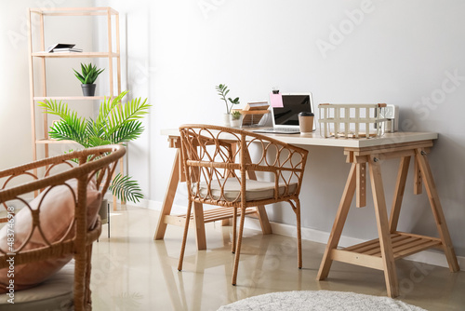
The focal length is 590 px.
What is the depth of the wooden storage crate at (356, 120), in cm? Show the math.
Opposite edges: (317, 120), (385, 120)
True size ~ 32.3 cm
Apparent size = 385 - 317 = 68 px
Depth = focal length * true size / apparent size = 590 * 32.3 / 68 = 280.2 cm
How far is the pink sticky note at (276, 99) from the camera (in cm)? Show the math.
Opposite edges: (276, 93), (276, 107)
True size ~ 8.4 cm
Apparent size = 107 - 93 = 14 px
Depth = focal length * true size / apparent size = 590 * 8.4 / 14 = 354.0 cm
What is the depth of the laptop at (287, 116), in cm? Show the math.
Opposite edges: (255, 131), (311, 94)
True size ~ 39.9 cm
Apparent size = sqrt((311 - 255)**2 + (131 - 94)**2) = 67 px
Depth = focal length * true size / apparent size = 590 * 39.9 / 67 = 351.4 cm
